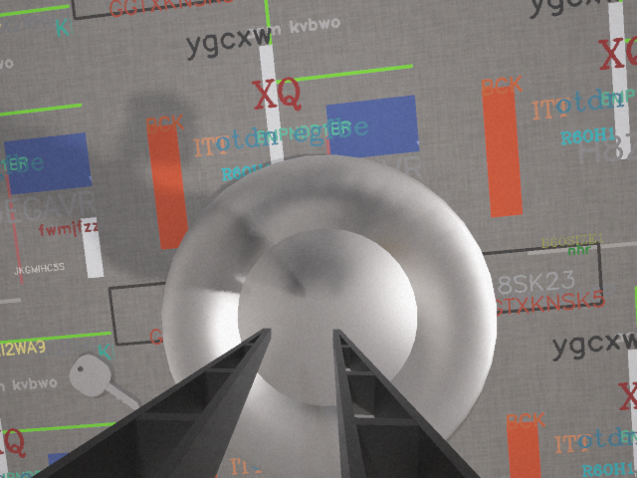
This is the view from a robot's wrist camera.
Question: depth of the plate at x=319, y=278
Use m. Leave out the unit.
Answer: 0.204

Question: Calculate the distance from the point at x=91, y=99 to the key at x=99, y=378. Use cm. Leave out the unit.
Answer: 18.2

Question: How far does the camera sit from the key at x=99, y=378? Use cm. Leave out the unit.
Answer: 21.3

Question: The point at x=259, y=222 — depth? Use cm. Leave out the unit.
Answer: 19.8

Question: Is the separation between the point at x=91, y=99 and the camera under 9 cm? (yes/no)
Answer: no

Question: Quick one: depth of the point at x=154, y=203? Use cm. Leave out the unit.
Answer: 21.0

